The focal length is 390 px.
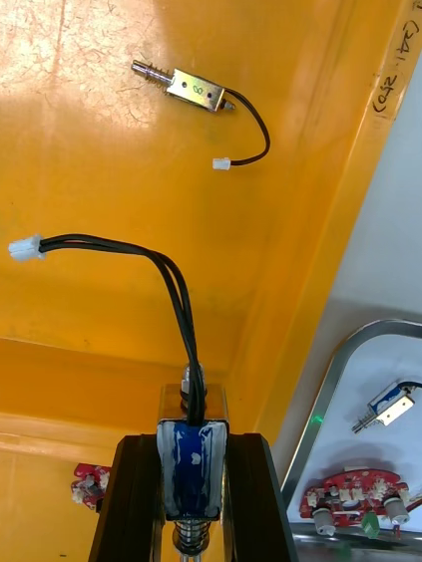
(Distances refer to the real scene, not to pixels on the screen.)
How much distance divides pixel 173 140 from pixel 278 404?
0.170 metres

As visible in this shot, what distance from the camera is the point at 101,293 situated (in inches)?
10.61

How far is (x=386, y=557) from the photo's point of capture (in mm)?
383

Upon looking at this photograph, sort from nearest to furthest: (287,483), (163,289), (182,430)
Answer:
(182,430) → (163,289) → (287,483)

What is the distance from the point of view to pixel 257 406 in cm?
24.0

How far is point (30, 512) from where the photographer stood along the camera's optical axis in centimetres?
33.8

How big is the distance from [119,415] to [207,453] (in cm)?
16.4

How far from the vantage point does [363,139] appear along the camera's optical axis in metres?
0.181

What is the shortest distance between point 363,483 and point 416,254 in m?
0.199

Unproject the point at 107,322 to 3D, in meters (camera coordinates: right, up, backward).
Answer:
(-0.074, -0.029, -0.278)

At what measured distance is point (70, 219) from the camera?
24.7cm

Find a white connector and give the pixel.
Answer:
(25, 248)

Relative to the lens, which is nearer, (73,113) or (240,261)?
(73,113)

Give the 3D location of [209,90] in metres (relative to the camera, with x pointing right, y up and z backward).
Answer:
(-0.001, 0.106, -0.212)

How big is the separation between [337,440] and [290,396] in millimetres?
136

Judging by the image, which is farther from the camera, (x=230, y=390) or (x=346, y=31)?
(x=230, y=390)

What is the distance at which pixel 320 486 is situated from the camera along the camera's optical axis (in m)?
0.343

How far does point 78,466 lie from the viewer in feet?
1.005
